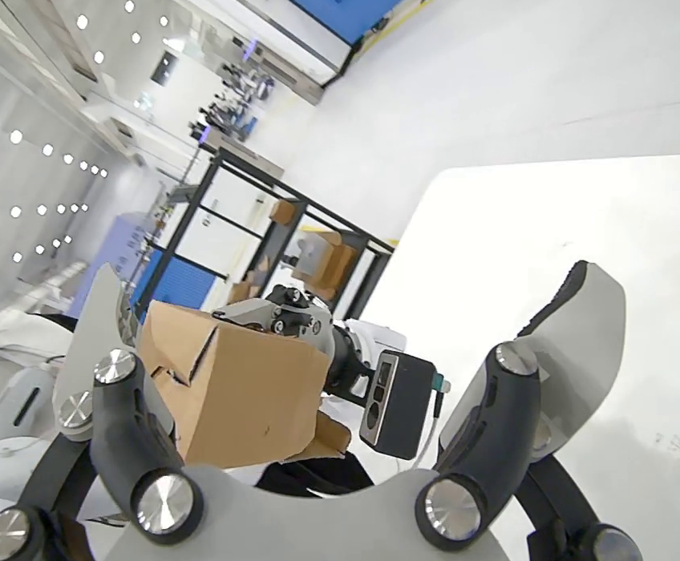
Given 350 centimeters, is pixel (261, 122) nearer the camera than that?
No
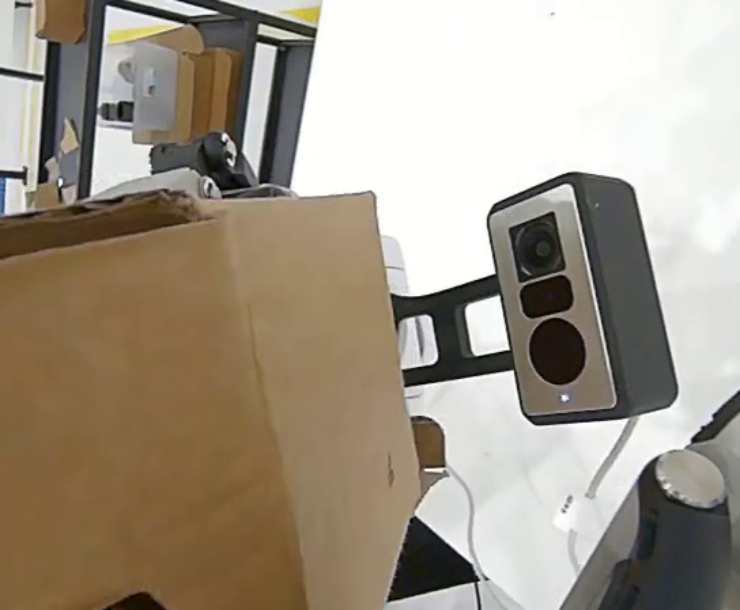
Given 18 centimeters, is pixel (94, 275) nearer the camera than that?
Yes
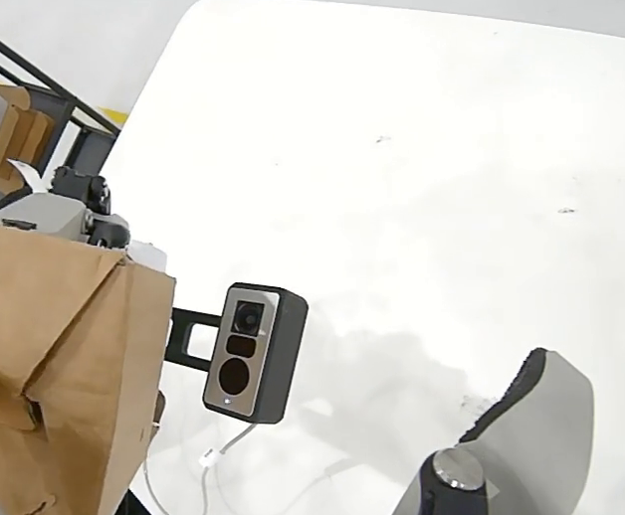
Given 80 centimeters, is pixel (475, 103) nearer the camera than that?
Yes
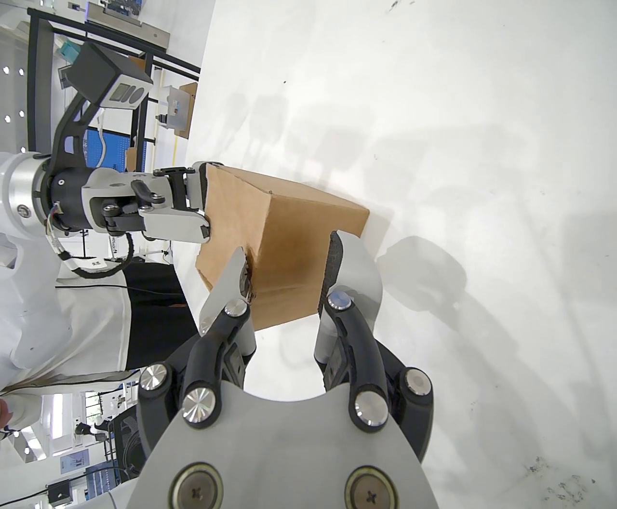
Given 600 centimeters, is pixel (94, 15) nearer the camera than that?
Yes
